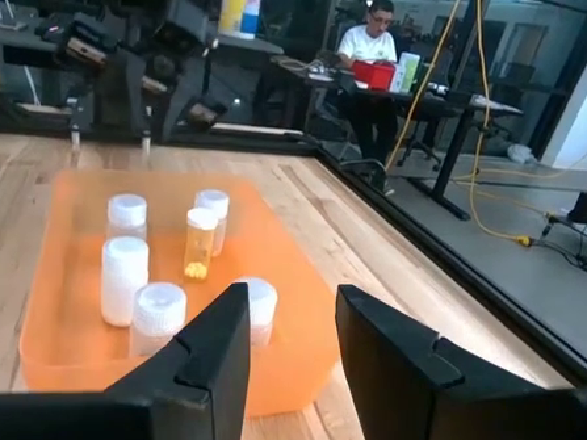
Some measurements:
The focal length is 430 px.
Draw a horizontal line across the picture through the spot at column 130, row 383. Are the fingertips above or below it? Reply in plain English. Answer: The fingertips appear above the spot at column 130, row 383 in the picture.
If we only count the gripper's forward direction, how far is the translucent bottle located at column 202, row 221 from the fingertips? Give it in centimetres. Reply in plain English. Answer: Ignoring sideways offset, the translucent bottle located at column 202, row 221 is ahead of the fingertips along the gripper's axis by 25.7 centimetres.
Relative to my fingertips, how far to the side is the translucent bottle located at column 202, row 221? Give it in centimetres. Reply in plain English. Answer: Lining my fingers up with the translucent bottle located at column 202, row 221 takes a sideways move of 6.0 centimetres to the left.
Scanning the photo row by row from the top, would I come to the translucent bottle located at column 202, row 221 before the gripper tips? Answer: Yes.
